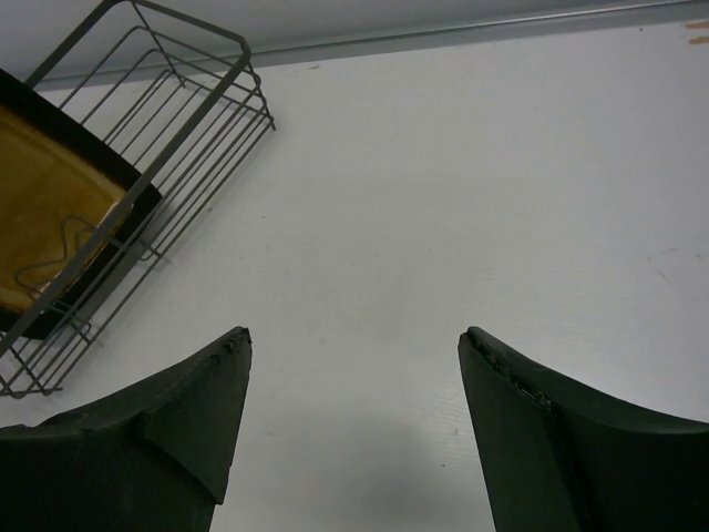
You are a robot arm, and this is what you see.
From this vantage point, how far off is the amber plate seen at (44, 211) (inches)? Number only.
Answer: 15.6
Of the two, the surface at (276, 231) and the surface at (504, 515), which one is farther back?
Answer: surface at (276, 231)
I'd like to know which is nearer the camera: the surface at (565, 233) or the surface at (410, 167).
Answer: surface at (565, 233)
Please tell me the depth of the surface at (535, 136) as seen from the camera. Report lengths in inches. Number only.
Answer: 15.8
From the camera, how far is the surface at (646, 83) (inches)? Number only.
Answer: 15.4
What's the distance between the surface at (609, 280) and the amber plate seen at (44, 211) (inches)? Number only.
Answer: 19.4
